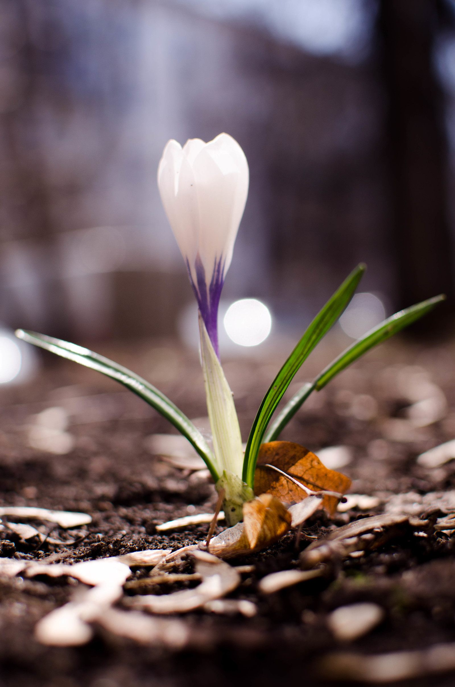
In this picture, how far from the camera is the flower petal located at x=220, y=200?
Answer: 5.3 inches.
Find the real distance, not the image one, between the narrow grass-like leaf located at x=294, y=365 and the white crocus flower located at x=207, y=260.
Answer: 1.3 inches.
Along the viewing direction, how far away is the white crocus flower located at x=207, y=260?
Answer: 5.6 inches.
